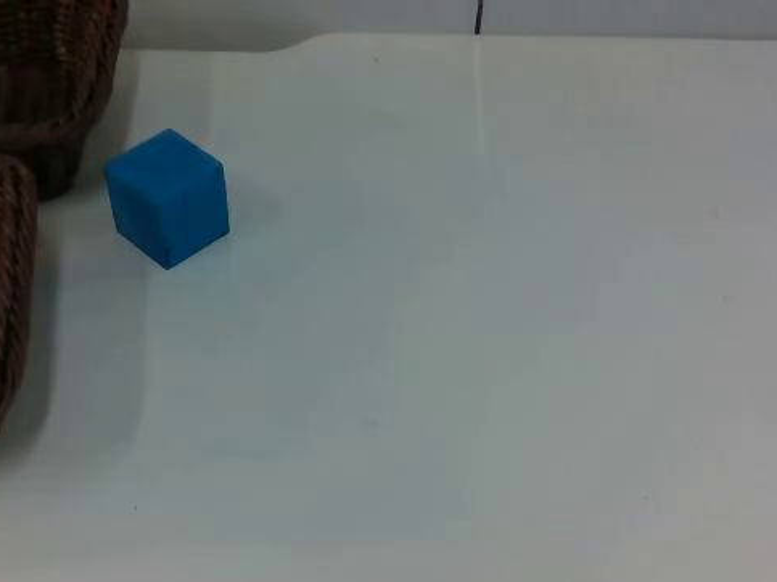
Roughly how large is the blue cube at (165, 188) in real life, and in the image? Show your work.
Real span ≈ 6.6 cm
Opposite edges: (142, 144), (197, 249)
Span in the image = √((197 − 142)² + (249 − 144)²) = 119 px
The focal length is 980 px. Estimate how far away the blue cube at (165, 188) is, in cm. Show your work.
Distance from the camera = focal length × real span ÷ span in the image = 980 × 6.6 ÷ 119 = 54.4 cm
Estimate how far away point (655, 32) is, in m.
0.73
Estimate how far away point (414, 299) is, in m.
0.55
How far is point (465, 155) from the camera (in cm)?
63.6
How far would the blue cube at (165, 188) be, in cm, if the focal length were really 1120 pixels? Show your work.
Distance from the camera = focal length × real span ÷ span in the image = 1120 × 6.6 ÷ 119 = 62.1 cm
